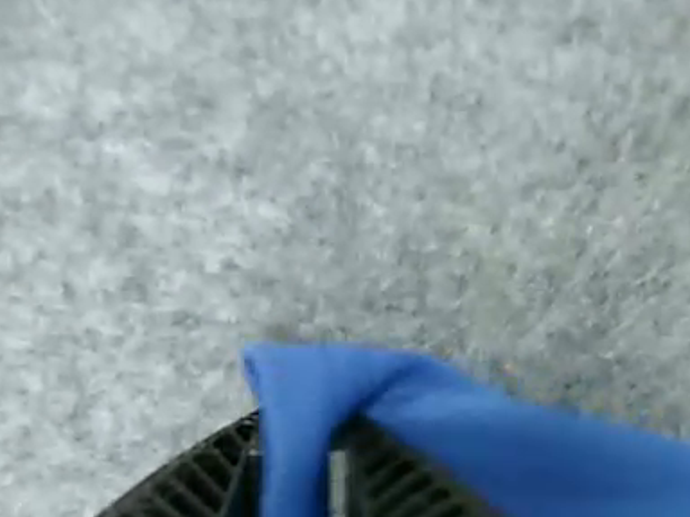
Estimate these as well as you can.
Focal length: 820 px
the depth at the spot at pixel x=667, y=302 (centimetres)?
12.3 centimetres
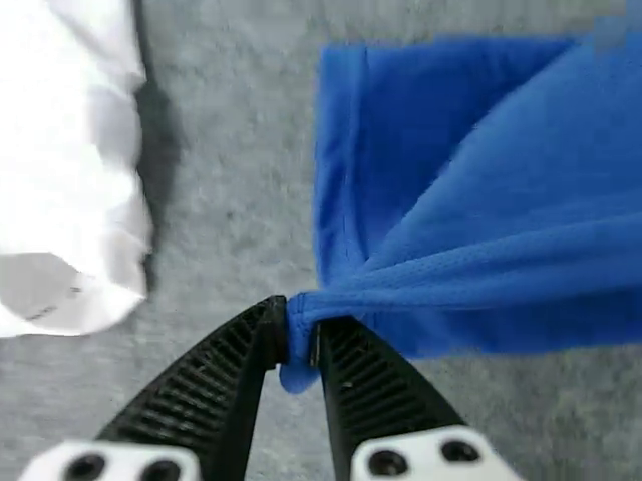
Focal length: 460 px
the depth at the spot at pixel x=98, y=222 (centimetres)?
16.9 centimetres
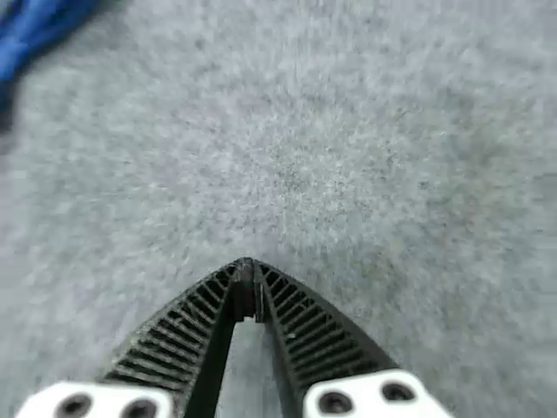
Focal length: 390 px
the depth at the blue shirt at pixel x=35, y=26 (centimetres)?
16.0 centimetres
